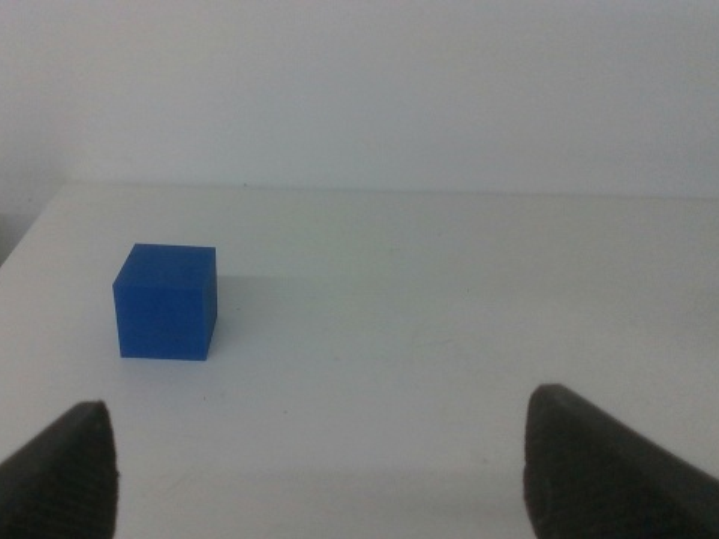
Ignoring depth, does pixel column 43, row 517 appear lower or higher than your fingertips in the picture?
Lower

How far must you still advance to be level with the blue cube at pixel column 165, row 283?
Approximately 25.7 cm

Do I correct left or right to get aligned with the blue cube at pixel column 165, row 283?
Left

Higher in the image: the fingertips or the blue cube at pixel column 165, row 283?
The blue cube at pixel column 165, row 283

